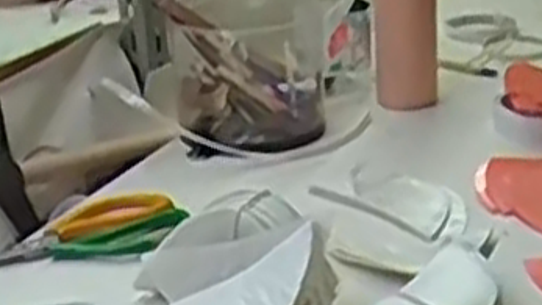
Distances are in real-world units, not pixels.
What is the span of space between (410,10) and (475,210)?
281 mm

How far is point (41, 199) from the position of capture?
995 mm

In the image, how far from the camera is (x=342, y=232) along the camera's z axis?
0.873 meters

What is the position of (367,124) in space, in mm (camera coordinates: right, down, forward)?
(95, -28, 1096)

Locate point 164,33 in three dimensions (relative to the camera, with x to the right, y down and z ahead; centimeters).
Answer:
(-10.6, -11.9, 113.8)

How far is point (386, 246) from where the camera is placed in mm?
844

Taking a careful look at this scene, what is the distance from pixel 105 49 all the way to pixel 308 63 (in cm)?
20.5

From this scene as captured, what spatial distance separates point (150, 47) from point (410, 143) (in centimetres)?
28.7

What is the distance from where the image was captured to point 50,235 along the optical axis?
0.890 meters

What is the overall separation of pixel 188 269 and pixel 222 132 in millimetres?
305

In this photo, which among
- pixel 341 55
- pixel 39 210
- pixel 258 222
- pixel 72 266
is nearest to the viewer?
pixel 258 222

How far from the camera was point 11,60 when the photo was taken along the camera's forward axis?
3.333 ft

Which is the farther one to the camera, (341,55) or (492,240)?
(341,55)

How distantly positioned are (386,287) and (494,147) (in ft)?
0.990

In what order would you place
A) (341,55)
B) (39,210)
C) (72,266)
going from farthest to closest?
(341,55) → (39,210) → (72,266)

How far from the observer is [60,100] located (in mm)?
1084

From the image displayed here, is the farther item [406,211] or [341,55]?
[341,55]

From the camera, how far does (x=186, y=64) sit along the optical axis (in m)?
1.069

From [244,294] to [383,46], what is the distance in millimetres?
466

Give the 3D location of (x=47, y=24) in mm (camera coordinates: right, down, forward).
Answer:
(-216, -124, 1112)

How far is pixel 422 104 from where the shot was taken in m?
1.158

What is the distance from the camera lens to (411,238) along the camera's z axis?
0.853 m

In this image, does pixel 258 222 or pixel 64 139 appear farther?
pixel 64 139
